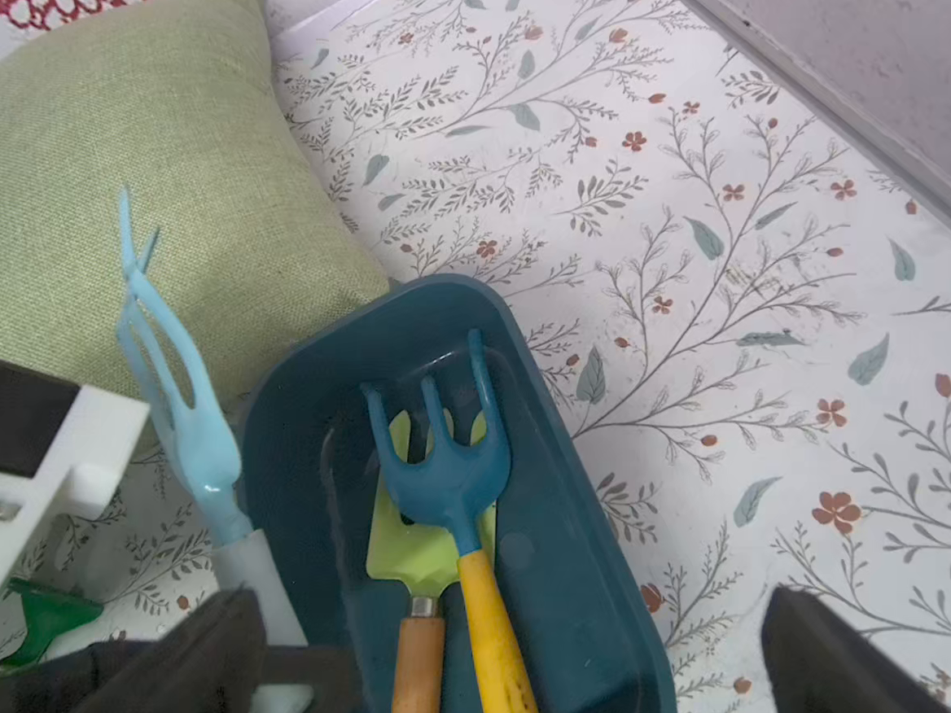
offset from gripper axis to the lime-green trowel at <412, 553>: left: 2.2 inches; down: 6.0 inches
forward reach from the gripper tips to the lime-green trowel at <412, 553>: 5.8 inches
